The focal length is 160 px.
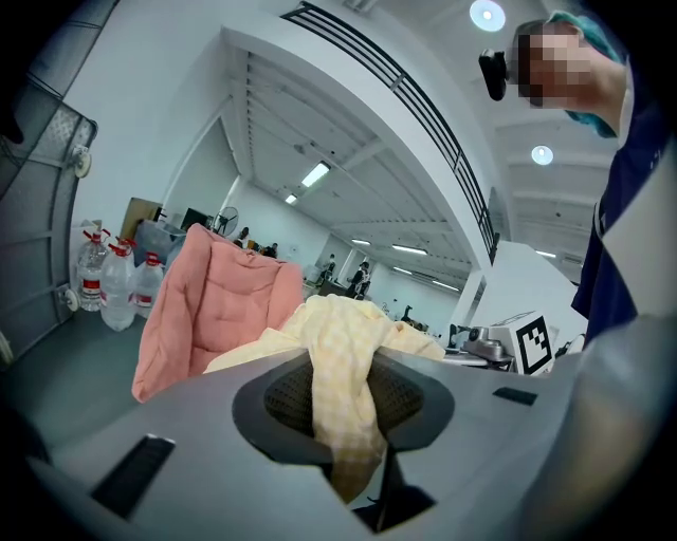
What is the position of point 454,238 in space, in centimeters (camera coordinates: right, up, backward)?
(242.9, 64.2, -289.5)

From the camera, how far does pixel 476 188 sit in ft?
7.996

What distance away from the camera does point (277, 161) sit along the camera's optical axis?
3.325 metres

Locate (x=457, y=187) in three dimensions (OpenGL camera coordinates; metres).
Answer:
(1.733, 1.187, -1.862)

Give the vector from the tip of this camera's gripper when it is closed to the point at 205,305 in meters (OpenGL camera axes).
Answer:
(-0.607, -0.115, -0.480)

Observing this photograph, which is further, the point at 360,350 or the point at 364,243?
the point at 364,243

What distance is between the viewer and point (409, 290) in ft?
16.857

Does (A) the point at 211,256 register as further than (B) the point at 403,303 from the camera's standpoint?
No

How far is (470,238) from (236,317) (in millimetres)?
3336

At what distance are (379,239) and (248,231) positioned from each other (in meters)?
4.211

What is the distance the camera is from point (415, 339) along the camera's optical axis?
121 millimetres

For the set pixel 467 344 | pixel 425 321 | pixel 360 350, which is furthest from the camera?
pixel 425 321

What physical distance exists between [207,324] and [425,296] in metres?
5.539

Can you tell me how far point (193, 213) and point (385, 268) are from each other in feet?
17.533

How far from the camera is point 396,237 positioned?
436.3cm

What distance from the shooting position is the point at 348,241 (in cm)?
533.6

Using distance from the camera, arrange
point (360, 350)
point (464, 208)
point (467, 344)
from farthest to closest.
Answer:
1. point (464, 208)
2. point (467, 344)
3. point (360, 350)

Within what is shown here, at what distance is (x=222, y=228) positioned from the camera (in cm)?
341.7

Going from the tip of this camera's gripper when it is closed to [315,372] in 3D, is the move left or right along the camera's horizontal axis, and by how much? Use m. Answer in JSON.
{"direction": "left", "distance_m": 0.023}

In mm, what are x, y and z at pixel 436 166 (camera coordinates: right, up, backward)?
(1197, 1257, -1578)

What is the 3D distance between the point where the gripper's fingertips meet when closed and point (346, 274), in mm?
5092

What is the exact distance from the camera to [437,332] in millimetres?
4307

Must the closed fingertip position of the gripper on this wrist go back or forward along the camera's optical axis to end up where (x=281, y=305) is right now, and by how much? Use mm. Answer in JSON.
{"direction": "forward", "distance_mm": 707}

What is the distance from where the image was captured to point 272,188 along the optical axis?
4.655 meters

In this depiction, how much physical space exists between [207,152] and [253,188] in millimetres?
2833

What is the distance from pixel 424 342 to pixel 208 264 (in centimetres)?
86.4
